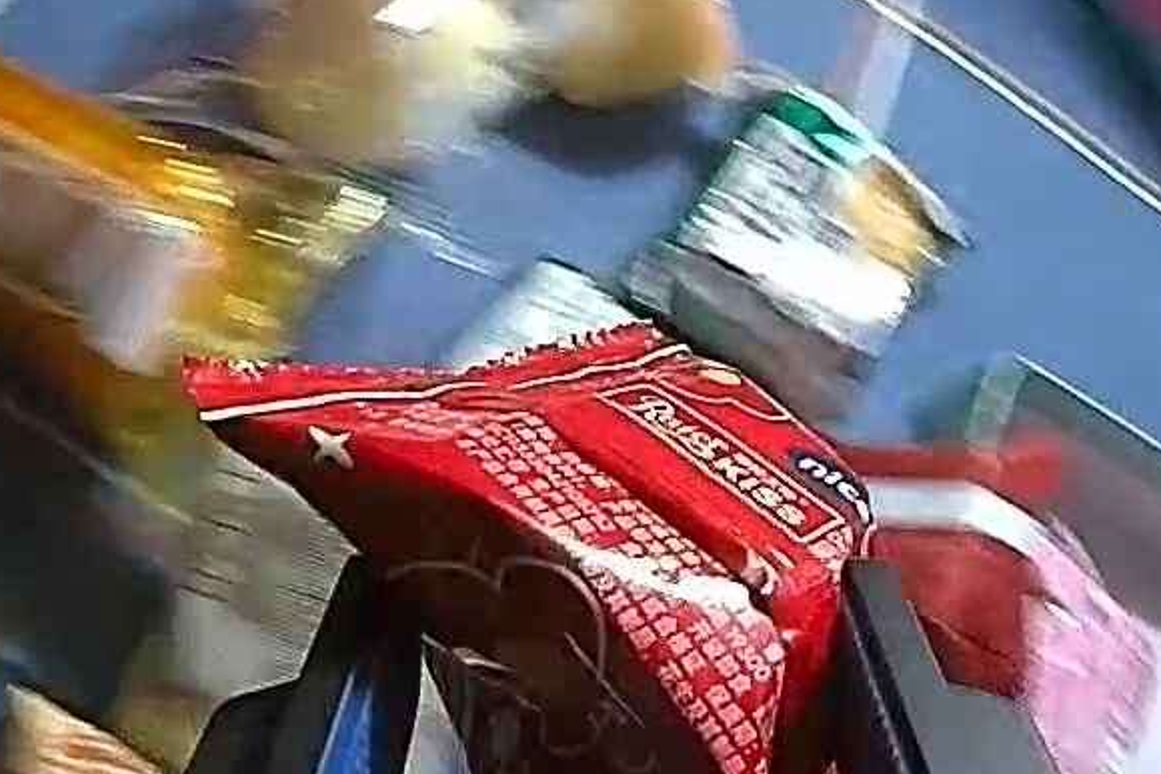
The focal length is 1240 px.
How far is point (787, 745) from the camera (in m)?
0.101
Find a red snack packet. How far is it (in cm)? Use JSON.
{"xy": [617, 543], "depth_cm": 10.3}
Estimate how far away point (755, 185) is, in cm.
27.5
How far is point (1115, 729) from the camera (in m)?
0.235
